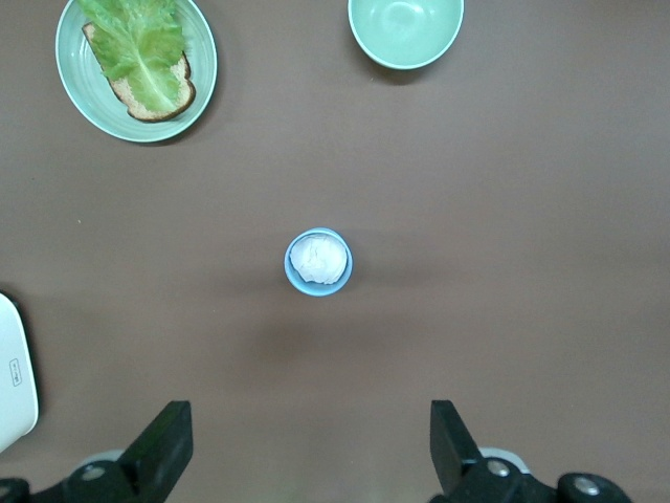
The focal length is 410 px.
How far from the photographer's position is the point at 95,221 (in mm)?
566

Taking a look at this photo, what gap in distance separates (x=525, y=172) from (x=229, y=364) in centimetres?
50.7

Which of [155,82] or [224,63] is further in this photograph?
[224,63]

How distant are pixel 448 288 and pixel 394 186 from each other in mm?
169

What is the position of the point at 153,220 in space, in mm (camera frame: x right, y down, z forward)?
(-259, -50, 566)

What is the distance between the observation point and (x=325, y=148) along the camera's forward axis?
55.0 cm

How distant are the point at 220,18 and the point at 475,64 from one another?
0.34 meters

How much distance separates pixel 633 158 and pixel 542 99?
0.15 meters

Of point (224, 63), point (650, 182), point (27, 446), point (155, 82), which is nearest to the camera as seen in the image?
point (155, 82)

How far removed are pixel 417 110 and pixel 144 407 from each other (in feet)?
1.95

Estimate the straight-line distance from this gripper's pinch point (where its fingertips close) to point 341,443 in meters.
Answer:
0.53

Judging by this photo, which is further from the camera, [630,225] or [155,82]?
[630,225]

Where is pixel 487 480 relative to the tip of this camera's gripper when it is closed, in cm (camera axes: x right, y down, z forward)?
(4.7, -0.7, -6.5)

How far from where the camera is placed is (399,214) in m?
0.57

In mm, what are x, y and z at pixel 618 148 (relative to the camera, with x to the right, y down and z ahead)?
(385, -148, 553)

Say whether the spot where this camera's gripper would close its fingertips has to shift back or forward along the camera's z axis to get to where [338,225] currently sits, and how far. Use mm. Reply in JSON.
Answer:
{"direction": "forward", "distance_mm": 407}

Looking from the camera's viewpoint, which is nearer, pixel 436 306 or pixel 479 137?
pixel 479 137

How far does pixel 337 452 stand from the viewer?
639mm

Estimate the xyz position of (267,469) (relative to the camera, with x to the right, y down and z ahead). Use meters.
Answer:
(-0.113, 0.341, 0.644)

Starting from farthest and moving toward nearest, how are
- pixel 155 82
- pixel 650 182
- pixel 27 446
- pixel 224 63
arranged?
pixel 27 446 → pixel 650 182 → pixel 224 63 → pixel 155 82

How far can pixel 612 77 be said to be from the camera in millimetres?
536

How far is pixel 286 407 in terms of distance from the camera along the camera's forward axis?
24.52 inches

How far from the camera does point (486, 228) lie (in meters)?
0.57

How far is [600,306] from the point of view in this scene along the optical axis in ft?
1.96

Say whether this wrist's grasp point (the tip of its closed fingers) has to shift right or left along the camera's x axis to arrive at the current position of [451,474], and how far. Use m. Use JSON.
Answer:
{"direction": "right", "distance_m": 0.044}

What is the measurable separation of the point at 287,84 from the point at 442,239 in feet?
0.98

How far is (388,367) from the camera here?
61.2 centimetres
